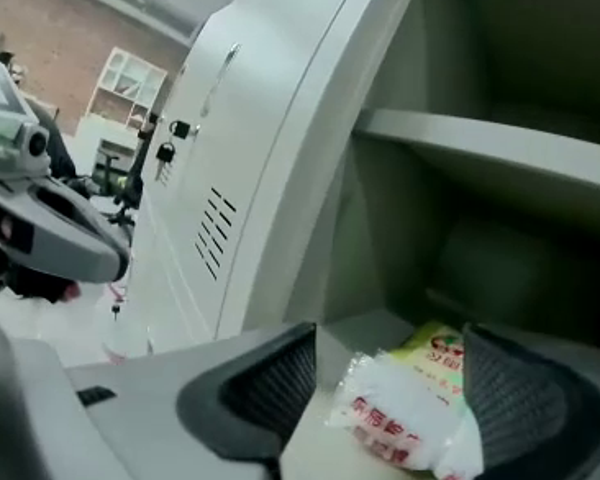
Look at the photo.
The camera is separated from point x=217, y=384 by 5 cm.
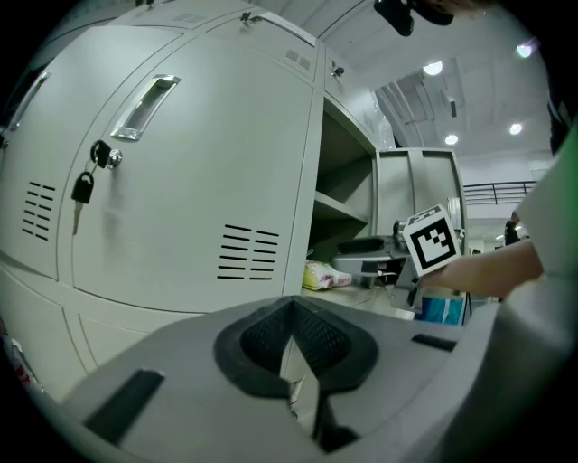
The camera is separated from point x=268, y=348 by 7 cm.
